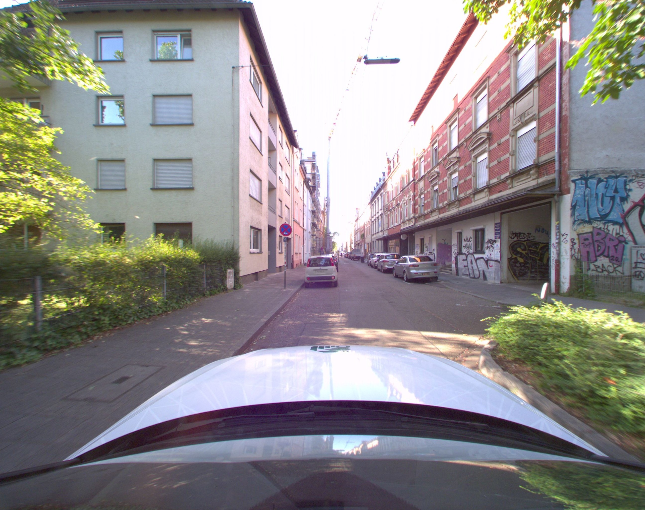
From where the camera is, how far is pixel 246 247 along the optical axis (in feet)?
36.8

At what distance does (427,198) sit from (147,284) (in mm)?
20253

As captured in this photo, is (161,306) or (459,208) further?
(459,208)

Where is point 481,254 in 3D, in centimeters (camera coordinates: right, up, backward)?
(827, -4, -1294)

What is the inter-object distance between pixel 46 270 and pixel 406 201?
26428 millimetres

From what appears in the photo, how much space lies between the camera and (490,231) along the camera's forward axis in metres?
12.2

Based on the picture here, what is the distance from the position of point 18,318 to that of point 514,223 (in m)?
15.4

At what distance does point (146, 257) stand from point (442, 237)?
18.3m

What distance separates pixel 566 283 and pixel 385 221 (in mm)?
29477

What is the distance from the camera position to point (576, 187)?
808 cm

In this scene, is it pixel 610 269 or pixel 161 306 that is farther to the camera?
pixel 610 269

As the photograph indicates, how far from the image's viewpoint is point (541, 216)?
11278 millimetres

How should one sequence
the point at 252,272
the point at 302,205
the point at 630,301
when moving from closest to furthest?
the point at 630,301 → the point at 252,272 → the point at 302,205

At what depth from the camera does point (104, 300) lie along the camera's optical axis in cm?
438

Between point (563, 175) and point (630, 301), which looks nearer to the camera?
point (630, 301)

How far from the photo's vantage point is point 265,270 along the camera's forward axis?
14561 mm

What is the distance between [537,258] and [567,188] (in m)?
4.27

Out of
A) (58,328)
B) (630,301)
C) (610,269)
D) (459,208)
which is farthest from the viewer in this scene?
(459,208)

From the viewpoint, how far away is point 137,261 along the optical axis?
209 inches

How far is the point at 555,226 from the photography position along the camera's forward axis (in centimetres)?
851

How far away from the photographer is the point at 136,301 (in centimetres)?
528

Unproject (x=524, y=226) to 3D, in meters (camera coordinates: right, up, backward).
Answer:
(9.24, 1.26, -11.31)

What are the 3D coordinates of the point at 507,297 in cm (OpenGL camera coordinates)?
(627, -150, -838)
